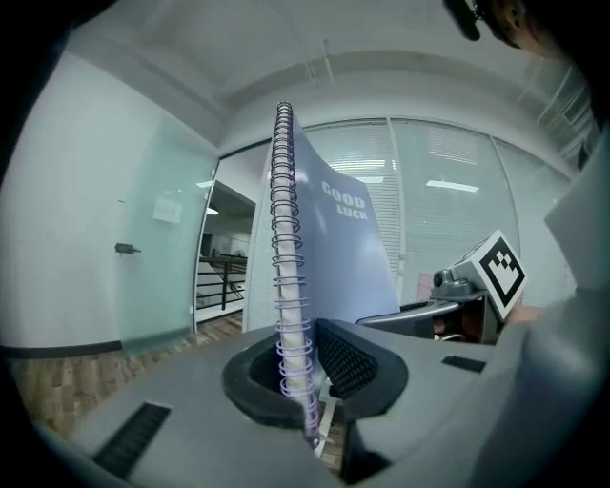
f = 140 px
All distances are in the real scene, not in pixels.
The distance from the spot at pixel (249,317) to the spot at pixel (172,215) is 129.0 centimetres.
Along the optical axis, the spot at pixel (205,204) is offset behind the spot at pixel (408,288) by 79.0 centimetres.
The distance between the lens and the spot at pixel (249,317) is 109.7 centimetres.
Out of the spot at pixel (268,296) and the spot at pixel (187,274), closest to the camera is the spot at pixel (268,296).
From the lens, the spot at pixel (172,215) is about 116.8 centimetres away.
The straight-line distance between the spot at pixel (268,296) and the spot at pixel (408,288) is 97.2 centimetres.
